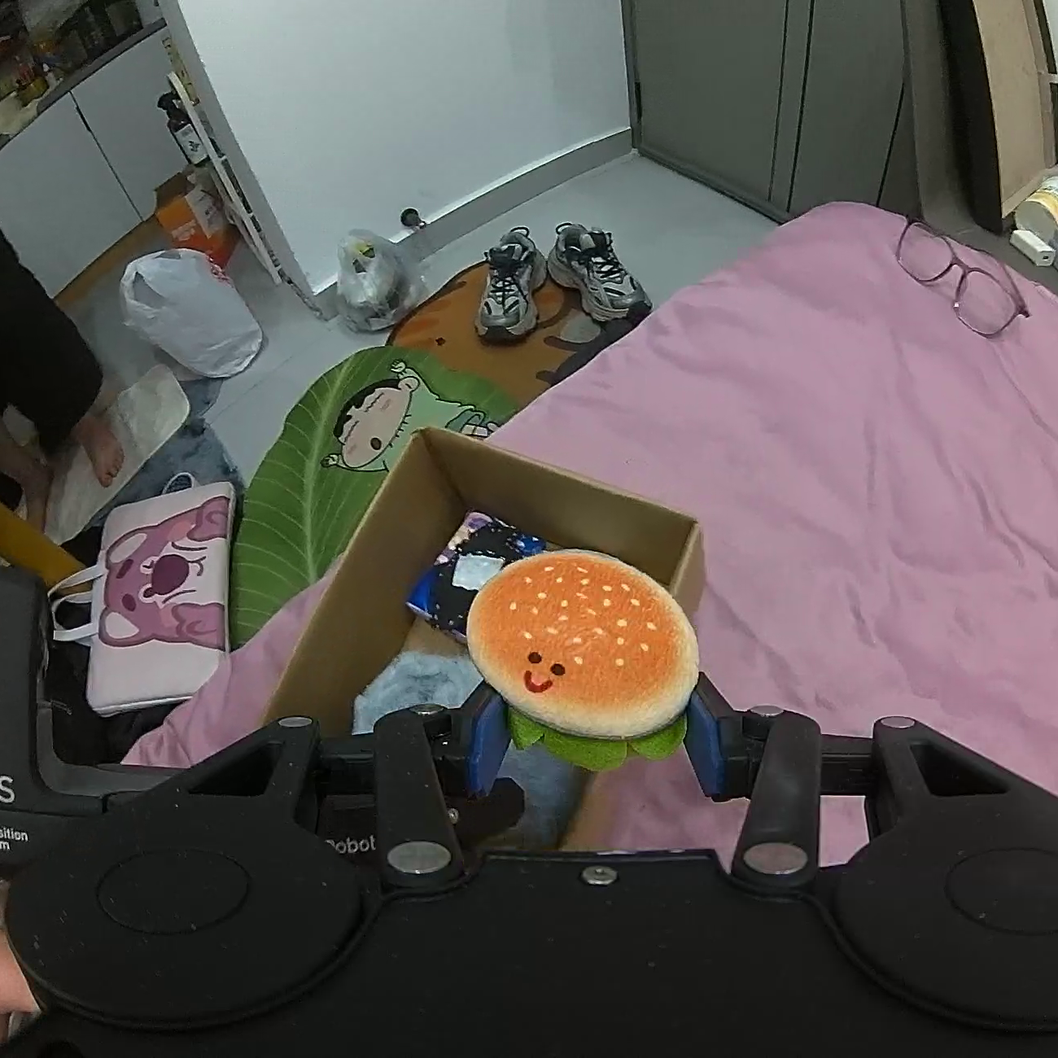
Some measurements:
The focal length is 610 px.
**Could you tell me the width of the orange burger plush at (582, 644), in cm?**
It's about 5.0 cm across.

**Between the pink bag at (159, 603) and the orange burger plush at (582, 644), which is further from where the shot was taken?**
The pink bag, by depth.

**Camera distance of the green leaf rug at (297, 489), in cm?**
Its depth is about 97.8 cm.

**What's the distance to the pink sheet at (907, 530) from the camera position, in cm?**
Looks like 35.4 cm.

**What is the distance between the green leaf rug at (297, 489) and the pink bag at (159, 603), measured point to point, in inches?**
Roughly 12.7 in in a straight line.

